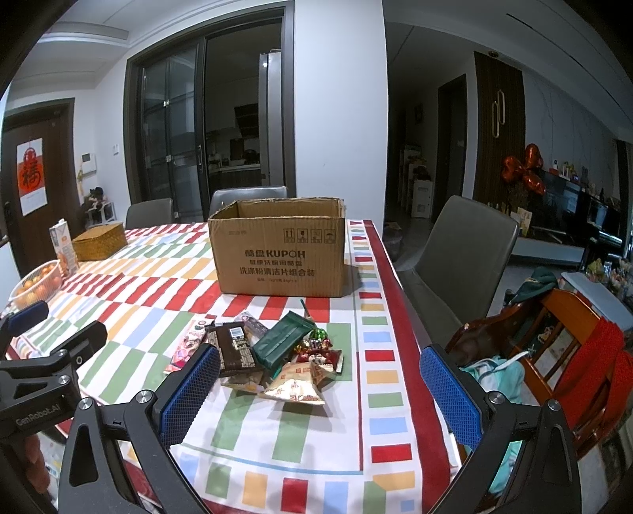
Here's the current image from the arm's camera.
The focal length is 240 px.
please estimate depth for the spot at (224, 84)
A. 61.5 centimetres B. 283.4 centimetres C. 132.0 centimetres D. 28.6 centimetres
B.
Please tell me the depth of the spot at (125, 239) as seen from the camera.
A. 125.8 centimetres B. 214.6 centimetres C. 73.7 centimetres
C.
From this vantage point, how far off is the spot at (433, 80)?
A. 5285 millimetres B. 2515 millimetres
B.
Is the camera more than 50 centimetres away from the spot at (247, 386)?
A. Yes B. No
B.
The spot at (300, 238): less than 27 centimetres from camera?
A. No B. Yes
A.
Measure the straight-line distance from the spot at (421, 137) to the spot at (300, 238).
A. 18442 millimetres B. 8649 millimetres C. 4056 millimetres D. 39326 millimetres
C.
